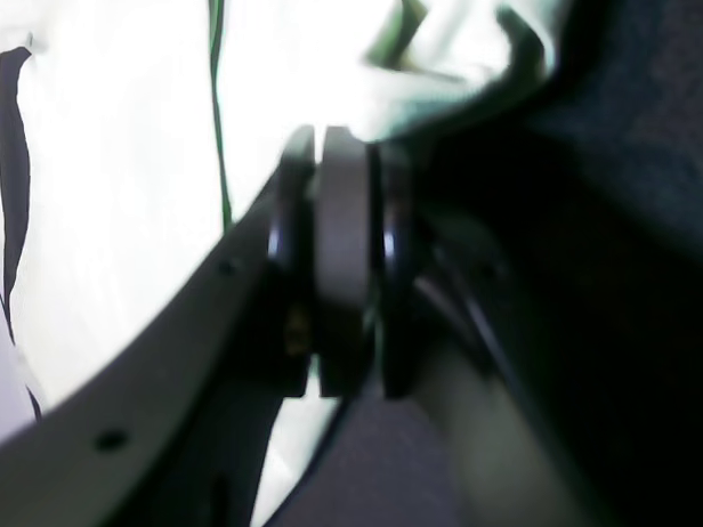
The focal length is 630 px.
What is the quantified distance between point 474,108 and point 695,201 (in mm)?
39

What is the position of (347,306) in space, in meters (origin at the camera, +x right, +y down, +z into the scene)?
(-0.001, 0.006, 0.092)

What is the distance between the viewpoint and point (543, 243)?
4.48 inches

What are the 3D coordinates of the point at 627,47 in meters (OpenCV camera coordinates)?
(0.046, -0.036, 0.102)

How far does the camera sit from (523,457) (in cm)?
6.4

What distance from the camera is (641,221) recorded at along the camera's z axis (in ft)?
0.348

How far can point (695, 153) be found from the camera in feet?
0.318

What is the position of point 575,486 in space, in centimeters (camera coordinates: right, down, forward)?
(1.9, 1.9, 5.5)

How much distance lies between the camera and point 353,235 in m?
0.092

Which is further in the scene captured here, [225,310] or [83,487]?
[225,310]

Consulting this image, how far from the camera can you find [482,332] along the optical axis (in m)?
0.074

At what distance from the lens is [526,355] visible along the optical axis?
0.069 metres

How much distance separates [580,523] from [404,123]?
74 mm

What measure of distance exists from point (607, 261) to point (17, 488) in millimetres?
91

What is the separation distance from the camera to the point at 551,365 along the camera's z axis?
0.068 metres

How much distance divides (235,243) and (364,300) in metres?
0.020

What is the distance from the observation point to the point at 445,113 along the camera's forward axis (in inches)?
4.28

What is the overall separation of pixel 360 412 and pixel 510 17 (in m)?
0.119
